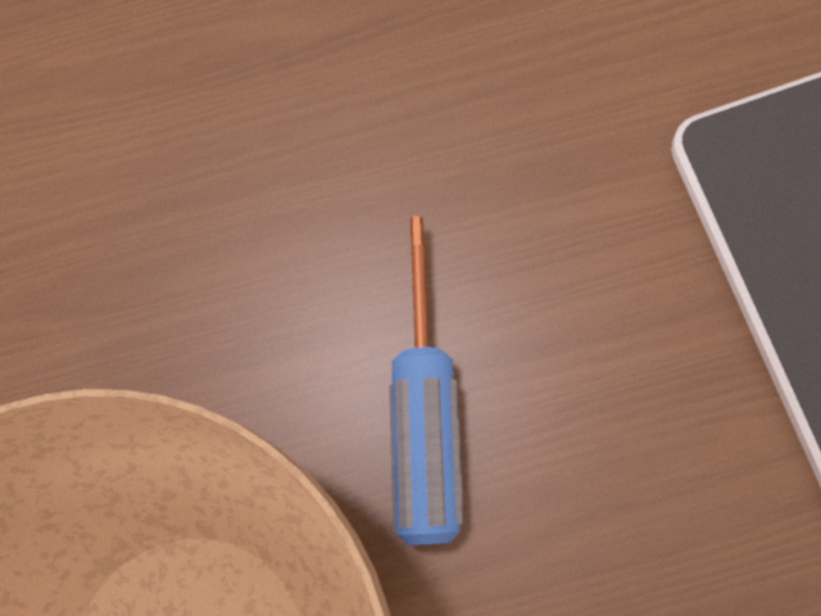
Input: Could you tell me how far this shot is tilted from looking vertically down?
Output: 16°
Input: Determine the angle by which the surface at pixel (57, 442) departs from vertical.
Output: 18°
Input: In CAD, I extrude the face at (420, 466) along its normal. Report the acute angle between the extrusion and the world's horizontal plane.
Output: 83°
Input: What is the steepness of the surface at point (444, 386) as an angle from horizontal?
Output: 54°
